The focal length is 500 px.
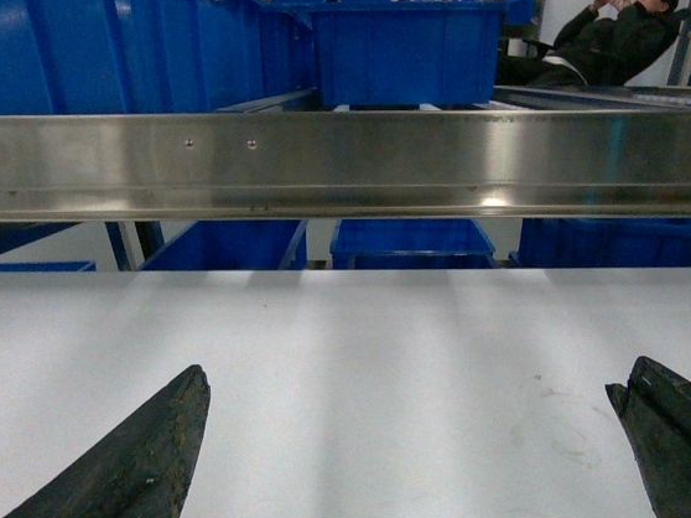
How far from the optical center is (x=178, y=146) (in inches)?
18.17

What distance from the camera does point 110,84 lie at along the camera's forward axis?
46.4cm

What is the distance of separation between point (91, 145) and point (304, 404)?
29.8 cm

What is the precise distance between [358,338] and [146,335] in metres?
0.195

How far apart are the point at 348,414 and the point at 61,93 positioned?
0.381 metres

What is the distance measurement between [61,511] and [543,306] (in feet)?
1.580

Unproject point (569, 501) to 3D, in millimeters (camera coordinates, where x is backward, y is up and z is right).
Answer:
(-302, -151, 139)

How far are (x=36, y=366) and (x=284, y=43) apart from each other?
0.689 metres

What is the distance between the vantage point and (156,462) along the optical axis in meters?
0.079

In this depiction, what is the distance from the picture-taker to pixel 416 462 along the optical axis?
0.333 metres

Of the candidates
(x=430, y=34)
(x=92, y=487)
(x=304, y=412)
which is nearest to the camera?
(x=92, y=487)

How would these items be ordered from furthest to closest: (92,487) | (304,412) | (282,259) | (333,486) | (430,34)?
1. (282,259)
2. (430,34)
3. (304,412)
4. (333,486)
5. (92,487)

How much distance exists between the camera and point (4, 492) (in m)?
0.331

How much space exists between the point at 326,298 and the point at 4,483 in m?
0.289

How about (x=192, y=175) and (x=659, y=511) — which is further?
(x=192, y=175)

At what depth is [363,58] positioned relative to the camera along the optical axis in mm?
902

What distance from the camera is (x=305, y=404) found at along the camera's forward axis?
15.21 inches

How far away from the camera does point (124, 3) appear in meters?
0.435

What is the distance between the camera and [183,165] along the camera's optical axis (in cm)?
46.9

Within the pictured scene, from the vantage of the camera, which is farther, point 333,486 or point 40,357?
point 40,357

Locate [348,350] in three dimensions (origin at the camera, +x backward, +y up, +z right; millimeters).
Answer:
(-442, -80, 3)

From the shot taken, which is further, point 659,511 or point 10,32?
point 10,32

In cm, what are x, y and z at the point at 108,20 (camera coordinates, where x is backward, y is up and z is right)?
(-44.1, 20.2, -20.0)
